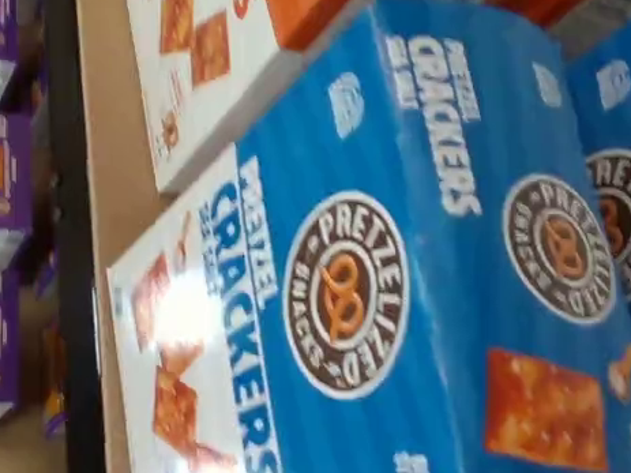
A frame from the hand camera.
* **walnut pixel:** Not in frame
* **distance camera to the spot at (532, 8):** 31.5 cm
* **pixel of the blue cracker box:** (395, 325)
